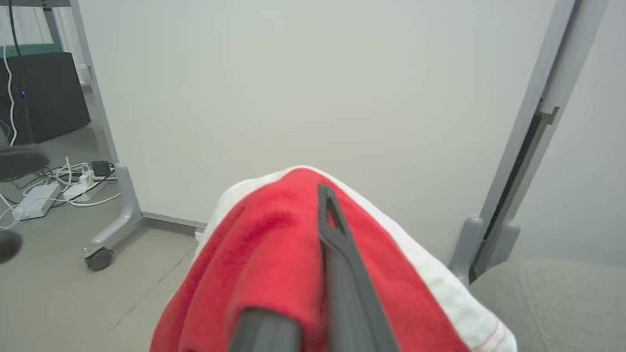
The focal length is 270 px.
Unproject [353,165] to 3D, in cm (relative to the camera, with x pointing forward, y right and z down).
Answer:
(62.3, 9.2, -2.3)

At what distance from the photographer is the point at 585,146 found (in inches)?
19.46

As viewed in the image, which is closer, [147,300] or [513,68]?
[513,68]

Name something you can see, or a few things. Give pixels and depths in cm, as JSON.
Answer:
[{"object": "dark cabinet", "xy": [31, 93], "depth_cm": 143.8}]

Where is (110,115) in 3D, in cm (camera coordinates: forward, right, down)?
(71.5, -54.0, -16.1)

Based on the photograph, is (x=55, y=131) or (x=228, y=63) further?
(x=55, y=131)

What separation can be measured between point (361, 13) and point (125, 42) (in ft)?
1.758

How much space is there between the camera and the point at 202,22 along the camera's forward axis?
0.556m

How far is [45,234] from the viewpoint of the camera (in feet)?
2.799

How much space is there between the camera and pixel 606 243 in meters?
0.565

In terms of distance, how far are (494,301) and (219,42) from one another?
2.166ft

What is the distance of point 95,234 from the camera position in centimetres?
86.5

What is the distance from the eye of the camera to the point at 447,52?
1.586 feet

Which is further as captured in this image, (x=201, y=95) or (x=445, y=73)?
(x=201, y=95)

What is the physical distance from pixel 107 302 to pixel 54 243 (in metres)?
0.364

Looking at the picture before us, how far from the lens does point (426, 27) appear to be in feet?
1.554

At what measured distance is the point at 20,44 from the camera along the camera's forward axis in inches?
52.92

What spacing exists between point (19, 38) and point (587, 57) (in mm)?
2384
